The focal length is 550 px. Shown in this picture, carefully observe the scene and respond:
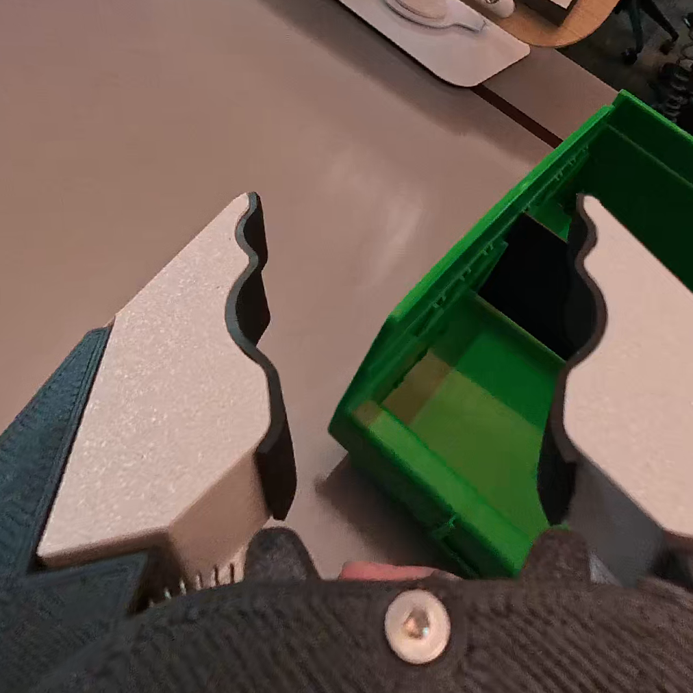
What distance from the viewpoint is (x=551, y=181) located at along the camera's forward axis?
30.7 cm

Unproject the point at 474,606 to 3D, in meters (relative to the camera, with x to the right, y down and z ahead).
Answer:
(0.013, 0.023, 0.055)

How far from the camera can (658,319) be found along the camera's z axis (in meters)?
0.085

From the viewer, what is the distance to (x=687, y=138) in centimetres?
32.6

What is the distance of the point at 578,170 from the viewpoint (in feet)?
1.239

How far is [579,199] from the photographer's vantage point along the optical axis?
122 mm

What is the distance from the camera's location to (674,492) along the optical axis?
2.54 inches

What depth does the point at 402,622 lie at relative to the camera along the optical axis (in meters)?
0.057

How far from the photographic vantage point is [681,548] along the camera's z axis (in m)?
0.061

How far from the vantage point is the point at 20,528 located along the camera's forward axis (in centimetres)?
7.1
